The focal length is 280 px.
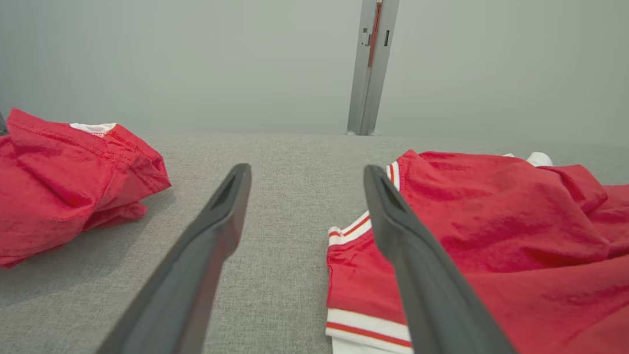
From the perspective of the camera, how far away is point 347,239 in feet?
0.81

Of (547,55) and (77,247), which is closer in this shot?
(77,247)

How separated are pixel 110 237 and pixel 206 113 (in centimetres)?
52.7

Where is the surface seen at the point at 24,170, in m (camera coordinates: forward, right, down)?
(0.189, -0.217, -0.004)

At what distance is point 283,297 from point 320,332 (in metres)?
0.04

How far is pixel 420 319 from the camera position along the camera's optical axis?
0.07m

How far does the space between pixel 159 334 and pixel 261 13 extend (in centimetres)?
67.3

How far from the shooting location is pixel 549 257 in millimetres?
232

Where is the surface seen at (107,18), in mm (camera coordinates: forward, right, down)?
(568, -466, -358)

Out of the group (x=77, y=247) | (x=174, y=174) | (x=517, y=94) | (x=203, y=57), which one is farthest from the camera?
(x=517, y=94)

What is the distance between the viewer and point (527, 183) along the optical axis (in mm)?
248

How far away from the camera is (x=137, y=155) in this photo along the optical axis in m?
0.23

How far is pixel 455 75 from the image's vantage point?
0.70 m

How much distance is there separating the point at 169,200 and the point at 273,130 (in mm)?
487

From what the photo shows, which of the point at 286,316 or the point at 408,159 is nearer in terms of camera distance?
the point at 286,316

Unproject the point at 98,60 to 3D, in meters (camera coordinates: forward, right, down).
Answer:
(0.616, -0.523, -0.281)

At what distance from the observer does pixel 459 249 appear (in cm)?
24.0

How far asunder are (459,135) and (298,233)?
0.69 m

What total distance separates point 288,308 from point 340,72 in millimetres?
592

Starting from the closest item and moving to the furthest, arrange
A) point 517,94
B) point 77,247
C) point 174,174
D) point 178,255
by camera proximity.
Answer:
point 178,255
point 77,247
point 174,174
point 517,94

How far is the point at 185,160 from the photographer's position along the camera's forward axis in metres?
0.35

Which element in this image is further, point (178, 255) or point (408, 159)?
point (408, 159)

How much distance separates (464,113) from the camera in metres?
0.76
